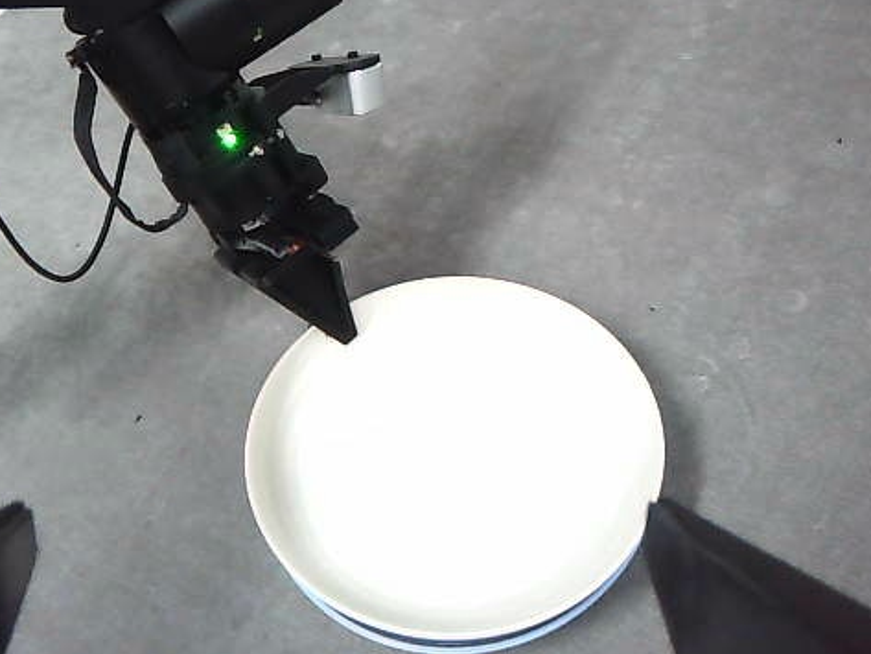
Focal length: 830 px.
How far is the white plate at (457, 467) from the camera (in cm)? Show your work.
True span ≈ 20.5 cm
Edges: (245, 459), (661, 459)
Span in pixels = 661 − 245 = 416 px
Depth = focal length × true span / span in pixels = 830 × 20.5 / 416 = 40.9 cm
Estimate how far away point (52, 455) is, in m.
0.515
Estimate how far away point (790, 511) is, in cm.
38.6
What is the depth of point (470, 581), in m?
0.391
